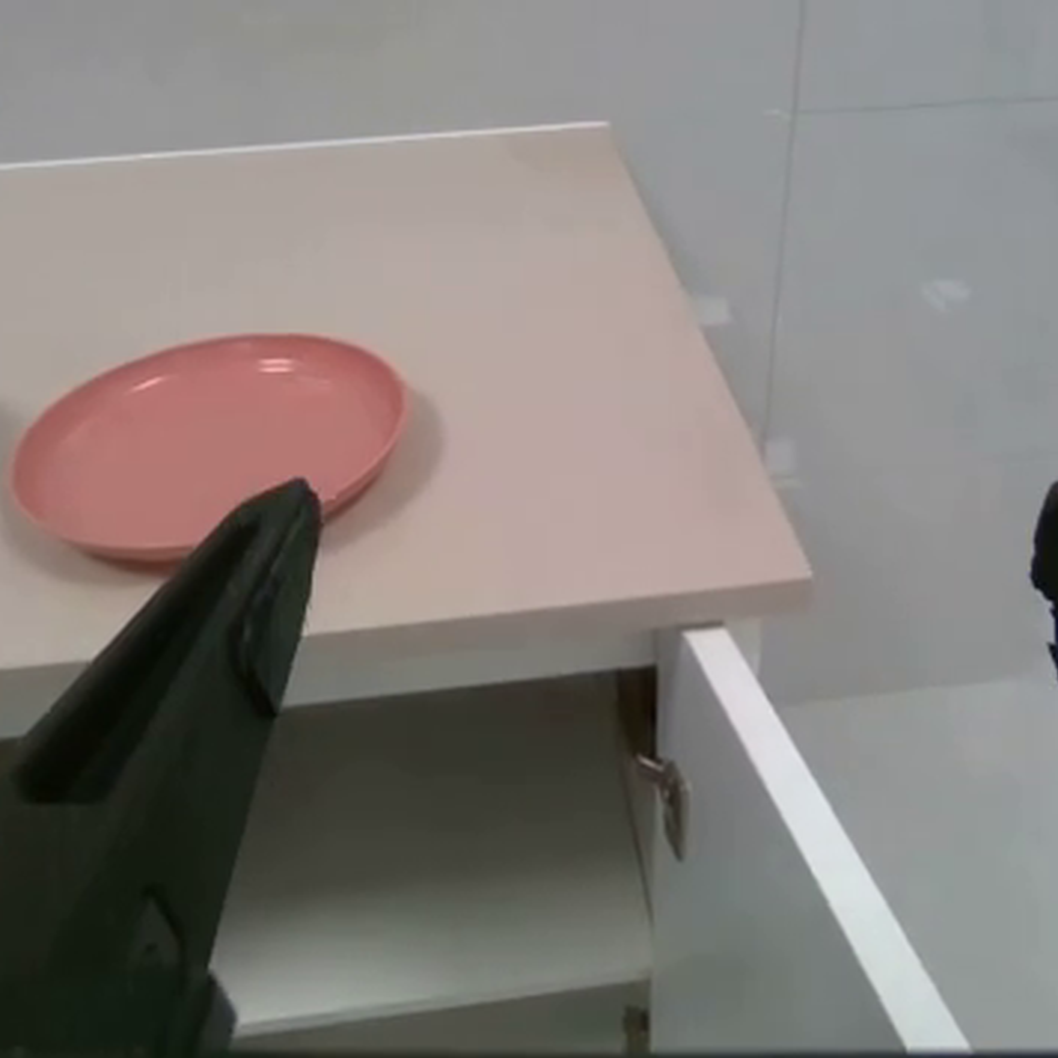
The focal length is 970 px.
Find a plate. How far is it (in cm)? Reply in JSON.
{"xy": [221, 417], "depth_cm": 47.3}
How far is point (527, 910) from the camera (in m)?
0.657
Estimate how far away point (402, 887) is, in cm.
67.2
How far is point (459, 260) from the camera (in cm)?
61.1
